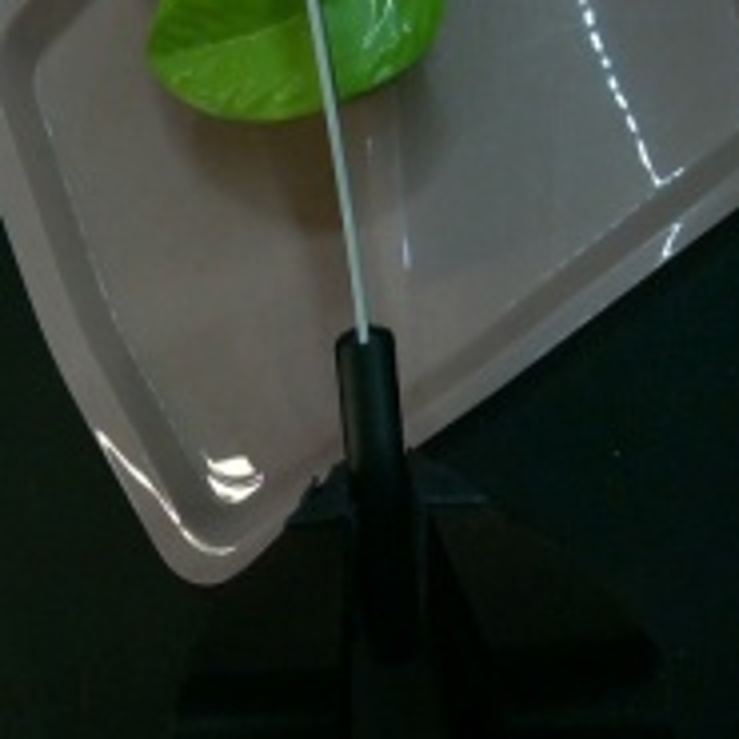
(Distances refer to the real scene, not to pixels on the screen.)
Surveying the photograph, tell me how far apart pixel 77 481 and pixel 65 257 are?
0.055 metres

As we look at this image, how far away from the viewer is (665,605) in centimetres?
18.4

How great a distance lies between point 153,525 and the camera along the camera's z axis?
0.187 m

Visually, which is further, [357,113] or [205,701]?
[357,113]

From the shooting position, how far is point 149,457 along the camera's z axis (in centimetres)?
18.7

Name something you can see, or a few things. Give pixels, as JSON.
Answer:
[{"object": "starfruit", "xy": [289, 13]}]

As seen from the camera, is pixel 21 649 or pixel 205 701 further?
pixel 21 649

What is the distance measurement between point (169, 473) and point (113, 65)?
9.6 centimetres

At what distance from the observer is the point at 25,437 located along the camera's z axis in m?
0.204

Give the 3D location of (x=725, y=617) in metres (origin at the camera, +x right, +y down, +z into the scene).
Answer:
(0.104, 0.055, 0.182)

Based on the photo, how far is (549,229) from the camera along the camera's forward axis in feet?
0.600

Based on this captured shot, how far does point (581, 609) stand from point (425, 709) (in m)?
0.124

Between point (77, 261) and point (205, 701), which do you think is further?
point (77, 261)

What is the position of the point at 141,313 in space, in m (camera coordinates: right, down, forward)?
(-0.072, -0.013, 0.197)

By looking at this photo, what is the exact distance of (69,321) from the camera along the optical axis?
0.187 m

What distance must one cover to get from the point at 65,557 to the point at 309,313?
0.337ft

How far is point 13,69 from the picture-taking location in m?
0.192

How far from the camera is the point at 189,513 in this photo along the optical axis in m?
0.189
